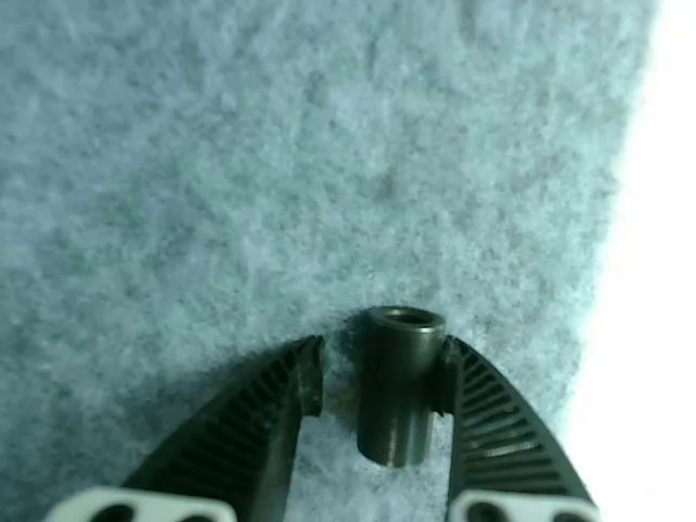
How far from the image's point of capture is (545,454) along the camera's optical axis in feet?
0.284

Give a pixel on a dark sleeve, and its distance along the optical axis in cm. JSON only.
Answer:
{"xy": [401, 385], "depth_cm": 10.8}

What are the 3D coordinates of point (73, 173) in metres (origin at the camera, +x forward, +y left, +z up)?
(0.095, 0.055, 0.017)

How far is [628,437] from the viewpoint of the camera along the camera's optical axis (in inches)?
6.07

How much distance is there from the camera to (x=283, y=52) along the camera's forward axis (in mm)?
101

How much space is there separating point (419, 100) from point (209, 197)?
0.168 ft

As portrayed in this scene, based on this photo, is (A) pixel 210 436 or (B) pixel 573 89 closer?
(A) pixel 210 436

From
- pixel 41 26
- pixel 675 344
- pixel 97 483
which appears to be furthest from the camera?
pixel 675 344

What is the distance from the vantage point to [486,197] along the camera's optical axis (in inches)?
4.80

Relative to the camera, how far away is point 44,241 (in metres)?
0.096

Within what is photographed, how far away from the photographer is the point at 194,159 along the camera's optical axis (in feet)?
0.330

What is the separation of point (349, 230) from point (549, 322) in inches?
2.51

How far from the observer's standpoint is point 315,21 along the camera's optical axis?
10.2cm

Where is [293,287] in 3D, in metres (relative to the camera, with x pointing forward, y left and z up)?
(0.113, 0.016, -0.006)

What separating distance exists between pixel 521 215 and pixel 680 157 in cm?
5.2

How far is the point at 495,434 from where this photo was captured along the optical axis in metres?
0.091

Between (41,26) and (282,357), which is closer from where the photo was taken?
(41,26)
